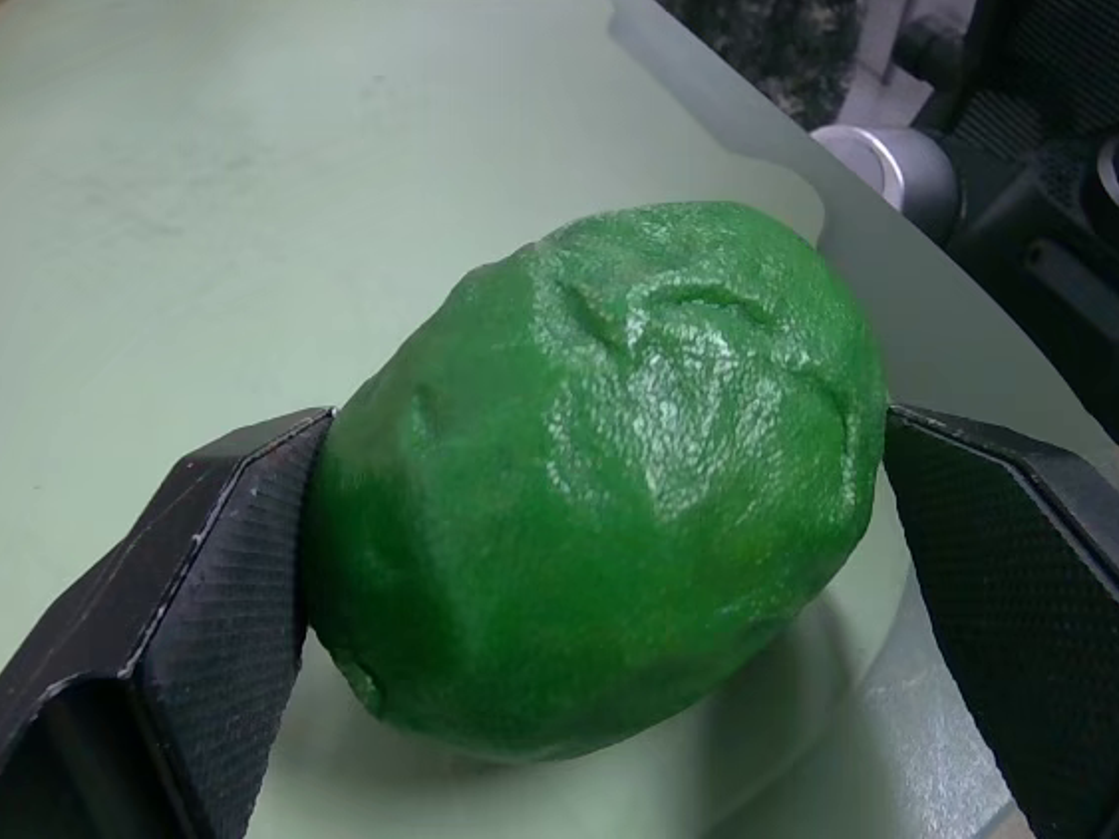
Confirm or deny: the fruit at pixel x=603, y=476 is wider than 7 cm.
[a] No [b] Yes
a
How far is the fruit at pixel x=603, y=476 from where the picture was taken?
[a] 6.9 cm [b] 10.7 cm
a
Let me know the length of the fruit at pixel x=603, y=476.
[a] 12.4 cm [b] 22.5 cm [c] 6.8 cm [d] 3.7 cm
c
